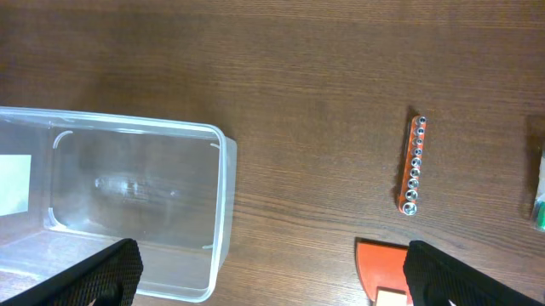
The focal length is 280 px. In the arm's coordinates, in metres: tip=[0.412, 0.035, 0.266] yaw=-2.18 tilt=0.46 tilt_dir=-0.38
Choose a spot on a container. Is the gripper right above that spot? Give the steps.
Container: pixel (112, 178)
Going straight down, the gripper lands at: (293, 181)
Error right in the picture ≈ -0.265 m
Error up in the picture ≈ 0.000 m
Picture right, in the arm's axes = (cos(yaw), sin(yaw)) = (cos(-2.18), sin(-2.18)) = (-0.572, -0.820)
Picture up, in the arm's axes = (-sin(yaw), cos(yaw)) = (0.820, -0.572)
Move = error right · picture right + error up · picture up = -0.265 · (-0.572, -0.820) + 0.000 · (0.820, -0.572) = (0.152, 0.217) m
Goal = tip + move = (0.412, 0.035) + (0.152, 0.217) = (0.564, 0.252) m
Distance to move = √(0.152² + 0.217²) = 0.265 m
Lined up (within 0.02 m)? 0.265 ≥ 0.02, so no
